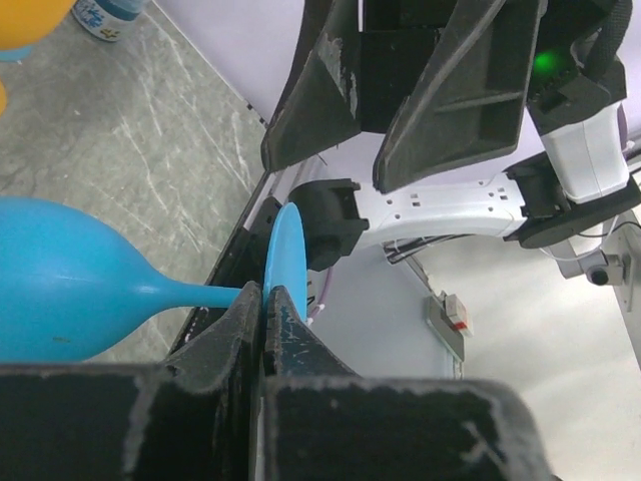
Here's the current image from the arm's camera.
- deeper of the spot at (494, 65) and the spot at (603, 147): spot at (603, 147)
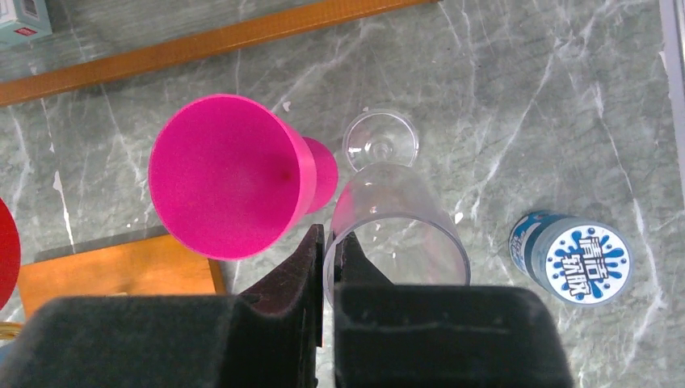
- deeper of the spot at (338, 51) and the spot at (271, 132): spot at (338, 51)
